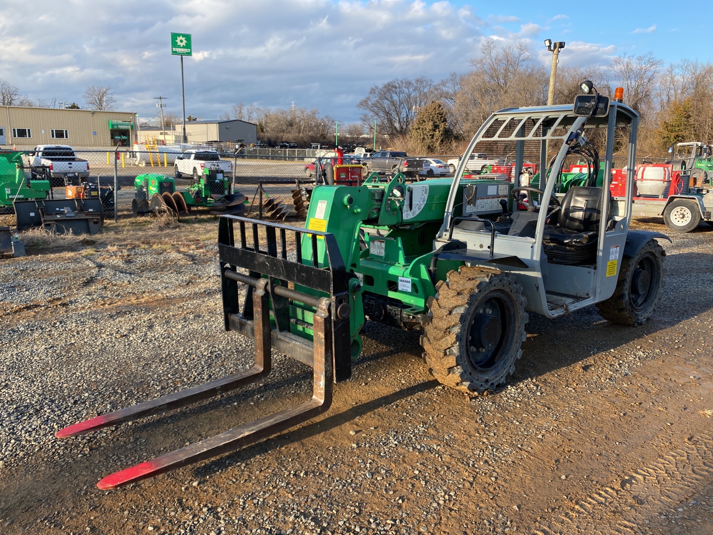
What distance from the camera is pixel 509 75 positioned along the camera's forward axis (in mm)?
49062

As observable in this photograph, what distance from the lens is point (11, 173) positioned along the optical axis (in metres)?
14.8

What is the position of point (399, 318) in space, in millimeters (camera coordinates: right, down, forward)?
(386, 460, 4871)

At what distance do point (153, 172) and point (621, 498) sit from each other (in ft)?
106

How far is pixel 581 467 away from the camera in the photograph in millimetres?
3613

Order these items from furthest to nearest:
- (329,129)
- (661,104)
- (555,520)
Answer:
(329,129)
(661,104)
(555,520)

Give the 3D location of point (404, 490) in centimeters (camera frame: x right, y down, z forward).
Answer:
(29, 137, 331)

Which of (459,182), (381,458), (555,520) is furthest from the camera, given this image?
(459,182)

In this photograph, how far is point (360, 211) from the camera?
15.7 feet

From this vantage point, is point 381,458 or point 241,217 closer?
point 381,458

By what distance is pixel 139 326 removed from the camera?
618 cm

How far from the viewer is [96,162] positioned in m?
40.6

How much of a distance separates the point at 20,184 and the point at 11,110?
140 feet

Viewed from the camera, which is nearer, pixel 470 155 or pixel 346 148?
pixel 470 155

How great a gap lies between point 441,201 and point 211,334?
287 cm

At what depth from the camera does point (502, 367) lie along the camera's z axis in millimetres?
4766

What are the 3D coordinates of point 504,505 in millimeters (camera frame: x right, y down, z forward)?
(881, 1412, 3209)

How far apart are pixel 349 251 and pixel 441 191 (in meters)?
1.30

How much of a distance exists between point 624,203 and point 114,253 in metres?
8.72

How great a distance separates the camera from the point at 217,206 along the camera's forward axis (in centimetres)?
1614

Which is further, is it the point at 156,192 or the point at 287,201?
the point at 287,201

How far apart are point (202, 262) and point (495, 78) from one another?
152 feet

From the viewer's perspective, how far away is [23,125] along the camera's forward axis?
5028 cm
